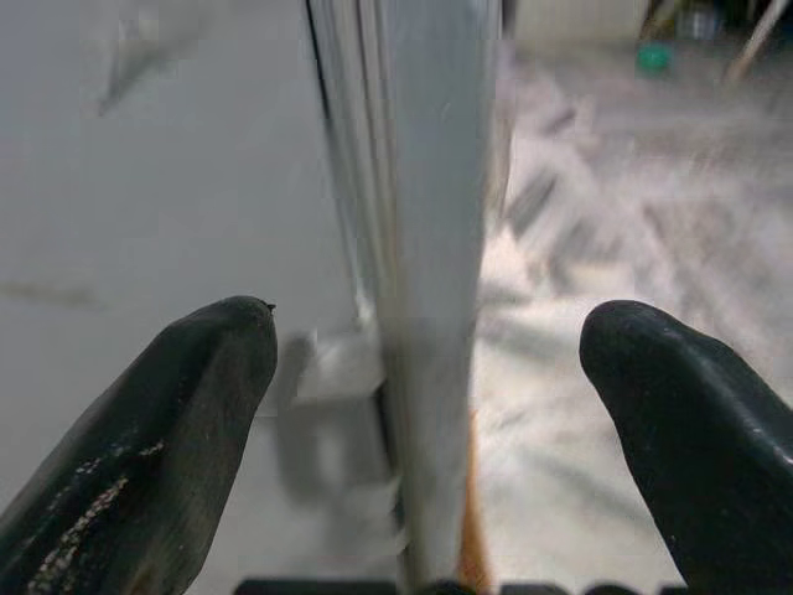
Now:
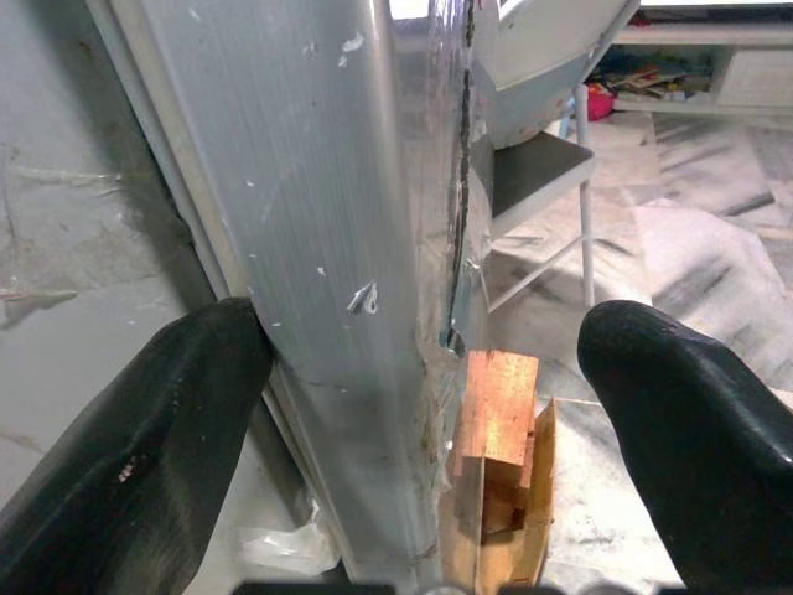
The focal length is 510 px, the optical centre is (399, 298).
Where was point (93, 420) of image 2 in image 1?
on the gripper
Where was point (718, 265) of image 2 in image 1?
[548, 175]
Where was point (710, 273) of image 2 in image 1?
[544, 183]
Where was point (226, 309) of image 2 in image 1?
on the gripper
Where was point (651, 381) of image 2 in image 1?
on the gripper
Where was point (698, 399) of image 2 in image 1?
on the gripper
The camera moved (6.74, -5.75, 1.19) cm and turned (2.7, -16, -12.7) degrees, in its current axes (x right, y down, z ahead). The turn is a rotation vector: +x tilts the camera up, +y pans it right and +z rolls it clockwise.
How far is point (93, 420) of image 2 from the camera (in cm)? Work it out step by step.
Match in image 1: it moves with the camera, so can't triangulate
Estimated depth ≈ 6.4 cm
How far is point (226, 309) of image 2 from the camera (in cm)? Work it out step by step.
Match in image 1: it moves with the camera, so can't triangulate
Estimated depth ≈ 9.1 cm
